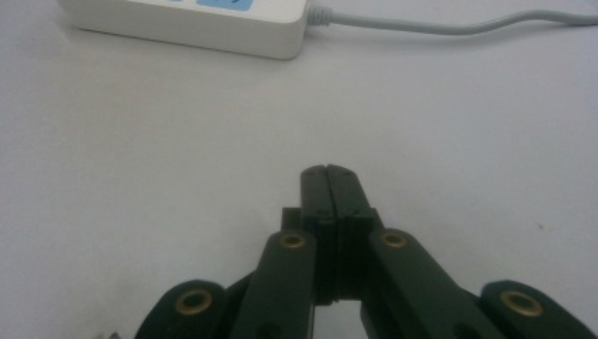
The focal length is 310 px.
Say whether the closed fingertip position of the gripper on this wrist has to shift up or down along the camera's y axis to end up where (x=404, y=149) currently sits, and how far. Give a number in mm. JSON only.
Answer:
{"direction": "up", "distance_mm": 21}

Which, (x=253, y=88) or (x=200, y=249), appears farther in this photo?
(x=253, y=88)

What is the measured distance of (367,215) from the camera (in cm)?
8.2

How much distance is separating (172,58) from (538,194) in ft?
0.775

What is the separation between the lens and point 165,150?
0.167m

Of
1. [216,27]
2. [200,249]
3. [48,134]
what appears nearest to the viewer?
[200,249]

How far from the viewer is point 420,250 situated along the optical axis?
69 mm

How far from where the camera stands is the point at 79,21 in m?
0.207

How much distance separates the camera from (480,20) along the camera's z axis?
25.2cm

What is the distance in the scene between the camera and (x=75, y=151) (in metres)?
0.163

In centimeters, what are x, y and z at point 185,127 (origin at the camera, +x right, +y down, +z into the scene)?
(-6.4, -2.4, 17.6)

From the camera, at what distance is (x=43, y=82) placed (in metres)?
0.187

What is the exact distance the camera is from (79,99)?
0.182 metres

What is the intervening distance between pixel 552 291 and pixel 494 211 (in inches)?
1.65

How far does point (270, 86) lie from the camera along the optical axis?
197mm

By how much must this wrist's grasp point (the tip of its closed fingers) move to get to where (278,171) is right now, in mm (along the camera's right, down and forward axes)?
(-19, -8, 52)

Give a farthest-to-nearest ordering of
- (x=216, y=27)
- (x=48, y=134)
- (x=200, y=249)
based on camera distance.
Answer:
(x=216, y=27)
(x=48, y=134)
(x=200, y=249)

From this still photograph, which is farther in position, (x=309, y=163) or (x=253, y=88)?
(x=253, y=88)

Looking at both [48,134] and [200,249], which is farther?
[48,134]

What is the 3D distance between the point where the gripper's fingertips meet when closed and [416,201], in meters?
0.072

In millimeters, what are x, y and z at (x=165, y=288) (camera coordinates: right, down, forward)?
(-57, 51, 131)

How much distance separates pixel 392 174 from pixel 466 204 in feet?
0.133

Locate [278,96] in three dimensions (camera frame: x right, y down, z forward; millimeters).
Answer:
(-12, -46, 193)

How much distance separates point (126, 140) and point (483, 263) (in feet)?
0.638

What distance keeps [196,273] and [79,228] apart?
60 millimetres

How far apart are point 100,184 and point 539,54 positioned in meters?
0.310

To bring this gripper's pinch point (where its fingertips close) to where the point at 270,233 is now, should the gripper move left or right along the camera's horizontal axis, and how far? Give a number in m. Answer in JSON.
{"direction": "left", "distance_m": 0.022}
